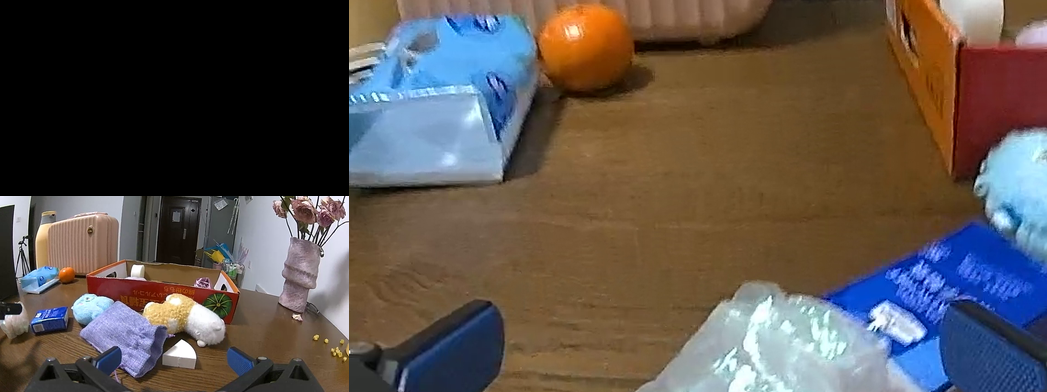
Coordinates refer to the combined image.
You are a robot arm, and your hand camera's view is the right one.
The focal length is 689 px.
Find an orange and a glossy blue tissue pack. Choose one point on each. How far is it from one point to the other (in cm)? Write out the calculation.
Orange: pixel (586, 46), depth ≈ 43.7 cm
Glossy blue tissue pack: pixel (452, 66), depth ≈ 35.4 cm
Gap in the image plane ≈ 6.3 cm
Depth gap = 43.7 - 35.4 = 8.3 cm
Total distance = √(gap in the image plane² + depth gap²) = √(6.3² + 8.3²) = 10.4 cm
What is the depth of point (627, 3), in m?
0.499
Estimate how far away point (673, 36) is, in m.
0.513
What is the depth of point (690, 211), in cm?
32.0
